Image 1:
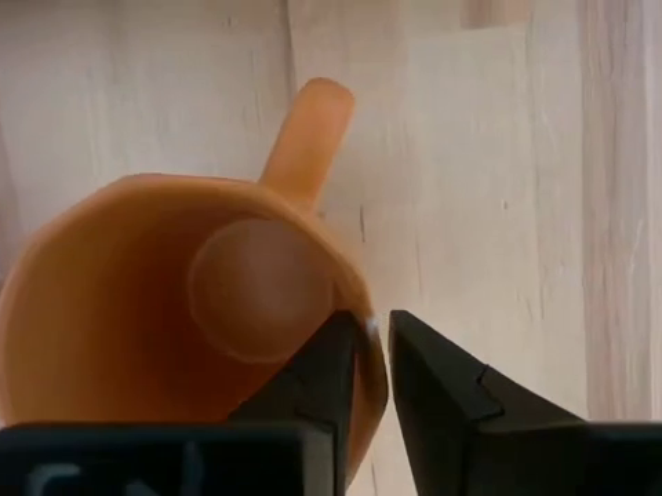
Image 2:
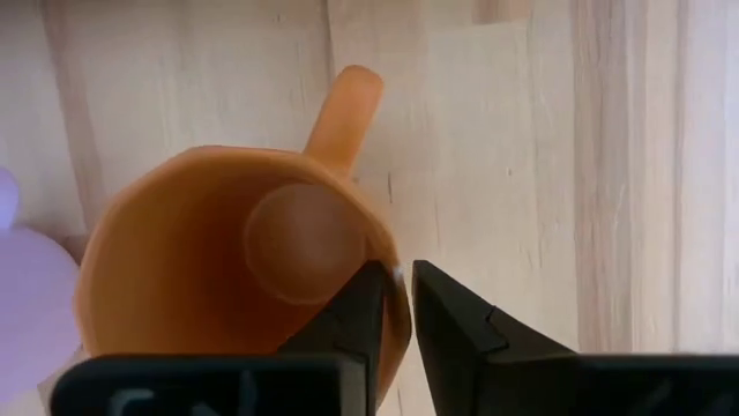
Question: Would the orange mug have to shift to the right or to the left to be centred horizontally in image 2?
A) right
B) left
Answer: A

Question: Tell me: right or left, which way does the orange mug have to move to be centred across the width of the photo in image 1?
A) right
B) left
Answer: A

